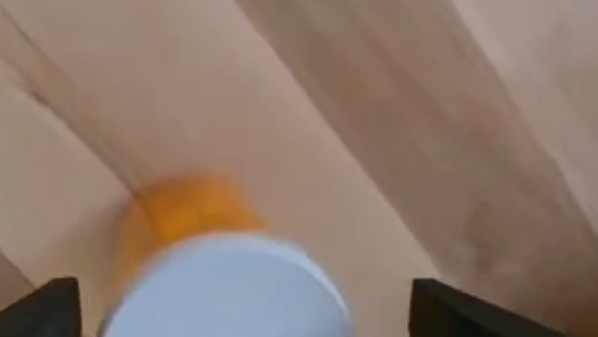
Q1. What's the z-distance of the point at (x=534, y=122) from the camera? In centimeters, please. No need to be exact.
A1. around 18 centimeters

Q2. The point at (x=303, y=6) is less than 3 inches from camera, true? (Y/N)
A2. N

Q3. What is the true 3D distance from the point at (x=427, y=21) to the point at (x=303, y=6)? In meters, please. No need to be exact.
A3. around 0.03 meters

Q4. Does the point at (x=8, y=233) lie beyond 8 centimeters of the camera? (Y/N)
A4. Y

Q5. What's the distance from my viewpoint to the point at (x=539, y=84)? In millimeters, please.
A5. around 182 millimeters

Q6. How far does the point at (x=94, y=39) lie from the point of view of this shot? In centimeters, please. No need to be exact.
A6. around 15 centimeters

